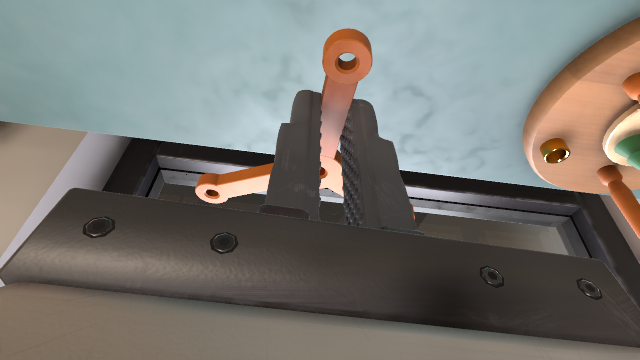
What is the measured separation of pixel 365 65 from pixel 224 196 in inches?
4.25

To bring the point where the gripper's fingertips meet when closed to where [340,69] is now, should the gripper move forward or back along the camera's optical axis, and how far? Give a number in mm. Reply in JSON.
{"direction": "back", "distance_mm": 24}

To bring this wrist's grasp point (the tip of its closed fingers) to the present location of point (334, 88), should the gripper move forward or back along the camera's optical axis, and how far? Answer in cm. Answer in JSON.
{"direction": "back", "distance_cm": 1.8}

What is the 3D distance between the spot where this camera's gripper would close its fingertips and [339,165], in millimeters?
27

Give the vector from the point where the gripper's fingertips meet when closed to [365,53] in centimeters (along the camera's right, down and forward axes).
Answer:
(1.1, -1.6, -3.0)

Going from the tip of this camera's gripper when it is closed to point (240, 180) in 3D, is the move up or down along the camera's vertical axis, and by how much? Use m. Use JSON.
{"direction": "down", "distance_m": 0.029}

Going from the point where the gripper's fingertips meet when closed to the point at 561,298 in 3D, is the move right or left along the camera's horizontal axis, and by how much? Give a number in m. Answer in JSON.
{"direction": "right", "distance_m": 0.041}

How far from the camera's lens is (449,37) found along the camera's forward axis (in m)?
0.258

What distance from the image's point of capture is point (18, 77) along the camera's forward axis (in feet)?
1.001

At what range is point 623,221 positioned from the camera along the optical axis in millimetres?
582

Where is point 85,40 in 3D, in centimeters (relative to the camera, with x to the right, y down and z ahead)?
(-18.7, -11.1, 27.4)

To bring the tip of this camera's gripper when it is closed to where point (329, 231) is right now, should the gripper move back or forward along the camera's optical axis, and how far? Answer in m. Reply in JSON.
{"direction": "back", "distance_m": 0.083}

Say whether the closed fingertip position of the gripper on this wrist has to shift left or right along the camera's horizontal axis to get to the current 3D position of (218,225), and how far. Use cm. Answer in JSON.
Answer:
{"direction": "left", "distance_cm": 2.3}

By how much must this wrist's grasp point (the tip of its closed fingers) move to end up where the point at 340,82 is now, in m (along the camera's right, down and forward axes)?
(0.003, -0.008, -0.021)

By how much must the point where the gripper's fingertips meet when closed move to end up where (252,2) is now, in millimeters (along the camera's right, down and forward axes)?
(-53, -98, 95)

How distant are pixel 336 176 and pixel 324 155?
16 millimetres

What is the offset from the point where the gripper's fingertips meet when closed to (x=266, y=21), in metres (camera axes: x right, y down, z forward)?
(-0.045, -0.089, 0.105)

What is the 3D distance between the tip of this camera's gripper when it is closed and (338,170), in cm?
3.0

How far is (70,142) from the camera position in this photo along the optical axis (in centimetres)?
44.5
